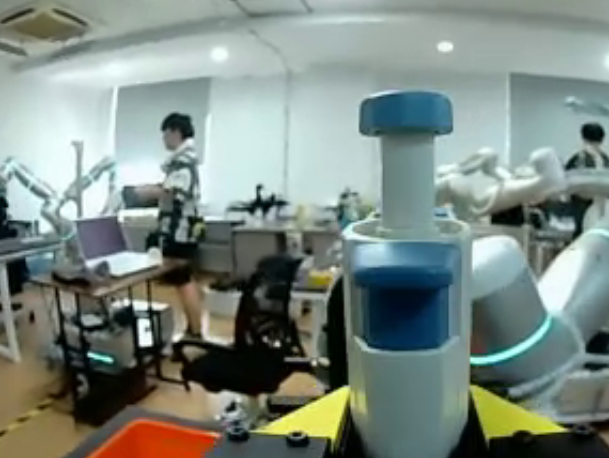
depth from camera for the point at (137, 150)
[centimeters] Roughly 583.9 cm from the viewpoint.
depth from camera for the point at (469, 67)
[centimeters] Roughly 468.2 cm from the viewpoint.
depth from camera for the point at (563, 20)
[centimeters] Roughly 310.3 cm from the viewpoint.
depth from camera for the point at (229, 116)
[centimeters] Roughly 544.0 cm from the viewpoint.
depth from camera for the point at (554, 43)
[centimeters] Roughly 351.1 cm from the viewpoint.
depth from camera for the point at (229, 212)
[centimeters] Roughly 465.2 cm from the viewpoint.
